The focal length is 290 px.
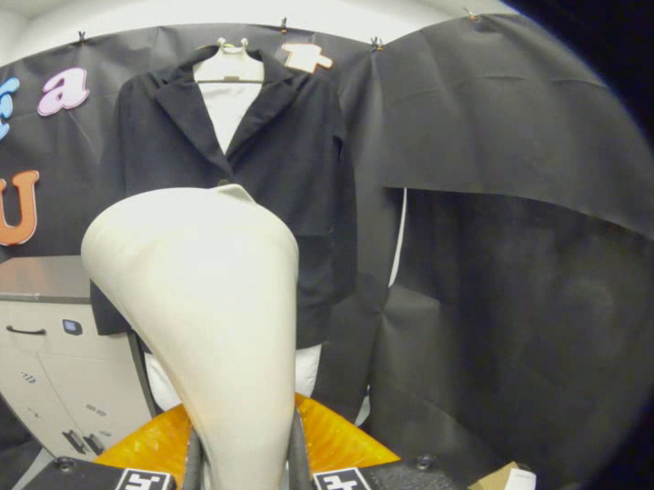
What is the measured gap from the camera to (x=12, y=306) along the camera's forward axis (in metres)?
0.337

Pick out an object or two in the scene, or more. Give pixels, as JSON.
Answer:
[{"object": "hanging jacket", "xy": [287, 158]}, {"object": "garment steamer", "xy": [206, 313]}]

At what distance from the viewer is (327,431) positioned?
0.311 feet

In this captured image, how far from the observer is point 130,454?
0.056 m

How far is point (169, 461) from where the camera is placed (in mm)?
59
